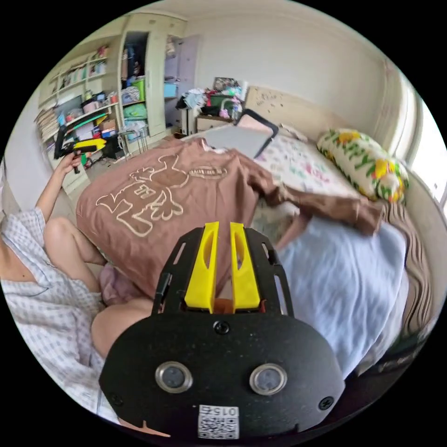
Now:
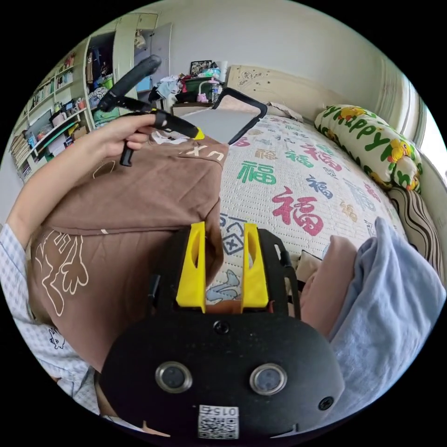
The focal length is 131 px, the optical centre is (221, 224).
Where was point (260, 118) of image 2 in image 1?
[272, 139]
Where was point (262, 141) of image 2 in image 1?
[274, 159]
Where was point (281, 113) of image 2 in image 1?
[290, 135]
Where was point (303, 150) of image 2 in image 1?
[302, 167]
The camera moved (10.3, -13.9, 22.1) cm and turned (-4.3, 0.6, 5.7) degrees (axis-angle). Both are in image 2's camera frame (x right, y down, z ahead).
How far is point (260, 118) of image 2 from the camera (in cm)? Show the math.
In image 1: (272, 139)
Lens distortion: too large to triangulate
Estimated depth ≈ 87.3 cm
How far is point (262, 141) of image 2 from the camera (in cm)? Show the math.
In image 1: (274, 159)
Lens distortion: too large to triangulate
Estimated depth ≈ 48.4 cm
